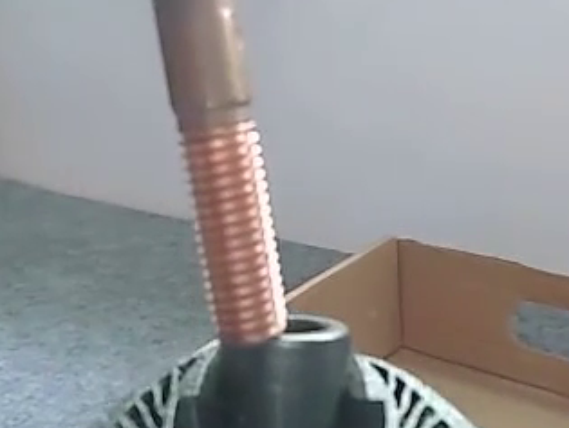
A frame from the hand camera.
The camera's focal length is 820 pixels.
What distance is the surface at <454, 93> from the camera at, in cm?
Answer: 51cm
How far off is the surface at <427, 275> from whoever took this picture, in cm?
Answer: 44cm
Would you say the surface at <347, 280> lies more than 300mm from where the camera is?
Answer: yes
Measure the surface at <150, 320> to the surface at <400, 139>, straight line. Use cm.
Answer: 20cm
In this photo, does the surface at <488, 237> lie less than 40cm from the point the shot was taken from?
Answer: no
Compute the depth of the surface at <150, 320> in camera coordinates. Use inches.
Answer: 21in
